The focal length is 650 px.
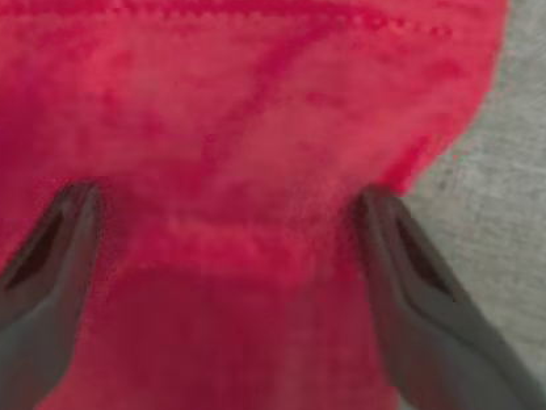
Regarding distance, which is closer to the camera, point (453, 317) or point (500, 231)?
point (453, 317)

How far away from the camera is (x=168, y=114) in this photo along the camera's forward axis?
117mm

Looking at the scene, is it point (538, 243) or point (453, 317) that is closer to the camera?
point (453, 317)

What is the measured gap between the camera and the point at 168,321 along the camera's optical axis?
11.8 centimetres

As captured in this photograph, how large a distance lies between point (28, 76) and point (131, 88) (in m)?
0.02

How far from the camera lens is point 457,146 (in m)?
0.12

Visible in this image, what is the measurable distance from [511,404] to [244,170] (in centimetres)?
5.8

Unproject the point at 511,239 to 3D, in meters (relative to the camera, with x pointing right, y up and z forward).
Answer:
(0.043, -0.006, 0.122)

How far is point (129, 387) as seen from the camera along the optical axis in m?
0.12

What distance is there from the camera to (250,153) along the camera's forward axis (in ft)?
0.38

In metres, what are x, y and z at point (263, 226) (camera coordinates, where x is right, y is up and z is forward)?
(-0.002, -0.004, 0.117)

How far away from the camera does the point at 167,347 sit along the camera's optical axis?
118mm

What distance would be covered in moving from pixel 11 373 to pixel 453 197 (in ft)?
0.27

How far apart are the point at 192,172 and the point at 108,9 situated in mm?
35

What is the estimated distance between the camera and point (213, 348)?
0.389 ft

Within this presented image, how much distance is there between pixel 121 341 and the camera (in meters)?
0.12

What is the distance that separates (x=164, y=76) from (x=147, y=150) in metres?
0.01

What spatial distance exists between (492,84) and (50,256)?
84mm

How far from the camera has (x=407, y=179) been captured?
4.74 inches

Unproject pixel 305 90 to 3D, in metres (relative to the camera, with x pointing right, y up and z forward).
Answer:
(0.006, 0.021, 0.116)
